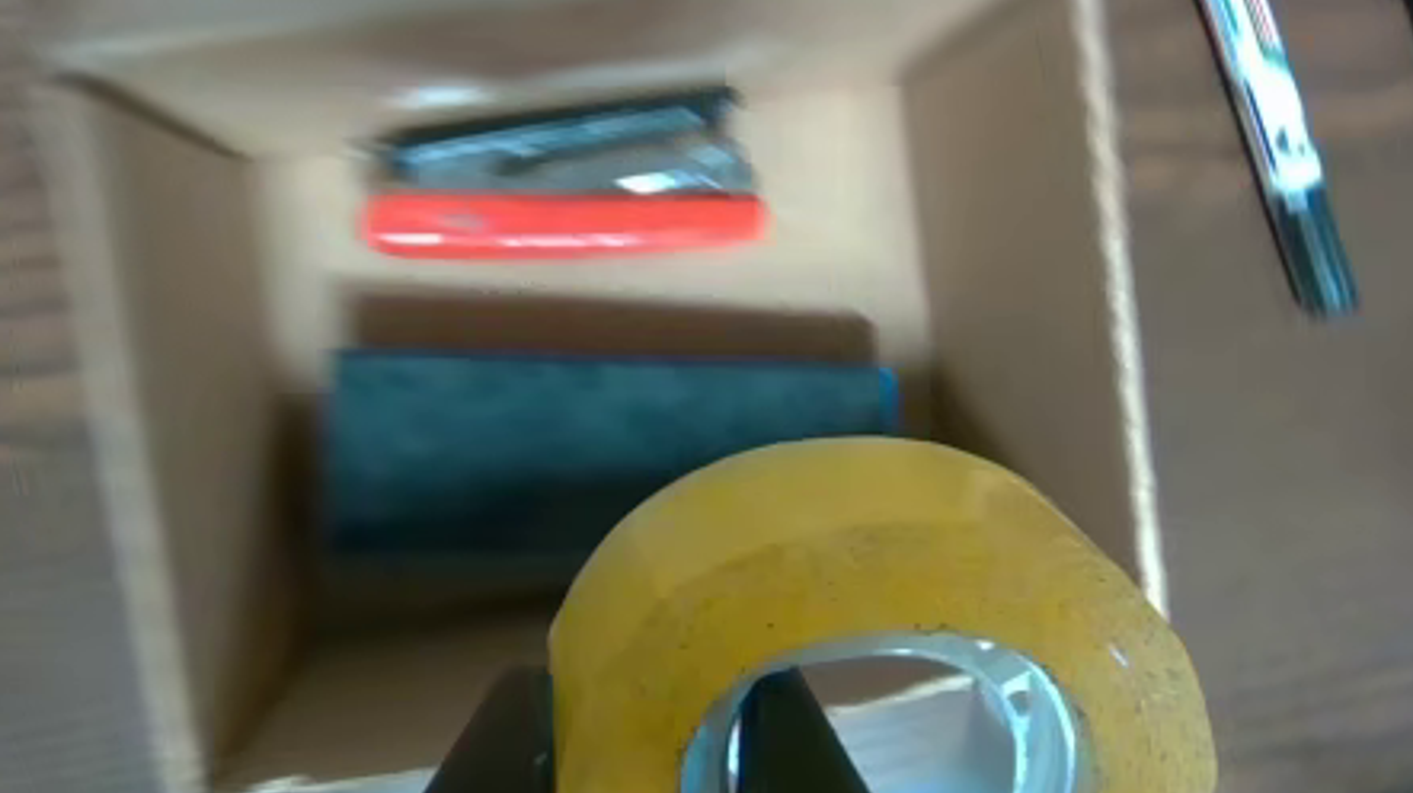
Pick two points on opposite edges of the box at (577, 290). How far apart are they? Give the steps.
True size ≈ 19.3 cm
Edges: (75, 290), (1130, 290)
Apparent size = 1130 - 75 = 1055 px
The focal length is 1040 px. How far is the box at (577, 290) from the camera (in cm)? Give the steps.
Distance from the camera = focal length × true size / apparent size = 1040 × 19.3 / 1055 = 19.0 cm
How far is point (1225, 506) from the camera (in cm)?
30.3
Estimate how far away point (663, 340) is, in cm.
28.8
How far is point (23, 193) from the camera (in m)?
0.277
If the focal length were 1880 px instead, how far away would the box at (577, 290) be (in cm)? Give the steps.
Distance from the camera = focal length × true size / apparent size = 1880 × 19.3 / 1055 = 34.4 cm
